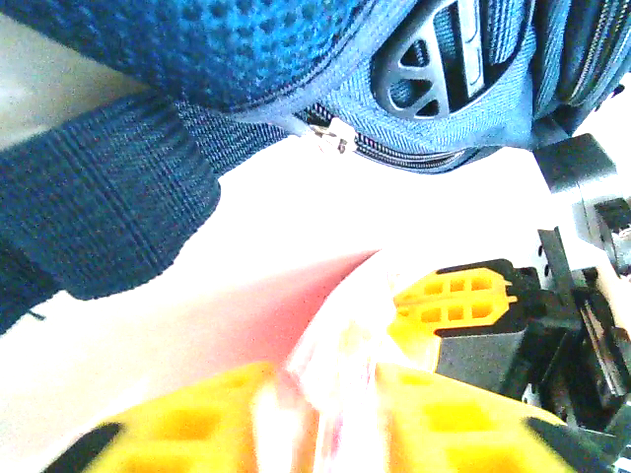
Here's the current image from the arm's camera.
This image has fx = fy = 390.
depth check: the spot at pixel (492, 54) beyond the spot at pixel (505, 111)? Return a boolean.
False
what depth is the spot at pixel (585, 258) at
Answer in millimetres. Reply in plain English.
The spot at pixel (585, 258) appears at a camera distance of 149 millimeters.
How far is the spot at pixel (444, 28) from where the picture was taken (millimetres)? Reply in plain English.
From the viewpoint of this photo, the spot at pixel (444, 28) is 70 millimeters away.
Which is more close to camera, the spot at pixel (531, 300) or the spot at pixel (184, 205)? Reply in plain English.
Out of the spot at pixel (531, 300) and the spot at pixel (184, 205), closest to the camera is the spot at pixel (184, 205).
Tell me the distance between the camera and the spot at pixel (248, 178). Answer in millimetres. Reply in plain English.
Relative to the camera, the spot at pixel (248, 178) sits at a depth of 113 millimeters.
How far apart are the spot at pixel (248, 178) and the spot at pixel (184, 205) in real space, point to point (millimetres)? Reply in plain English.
Measured point to point, the spot at pixel (248, 178) and the spot at pixel (184, 205) are 44 millimeters apart.
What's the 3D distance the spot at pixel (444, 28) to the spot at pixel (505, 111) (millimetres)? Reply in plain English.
The actual distance between the spot at pixel (444, 28) and the spot at pixel (505, 111) is close to 47 millimeters.
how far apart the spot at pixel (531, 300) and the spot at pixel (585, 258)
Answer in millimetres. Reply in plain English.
The segment joining the spot at pixel (531, 300) and the spot at pixel (585, 258) has a length of 30 millimeters.
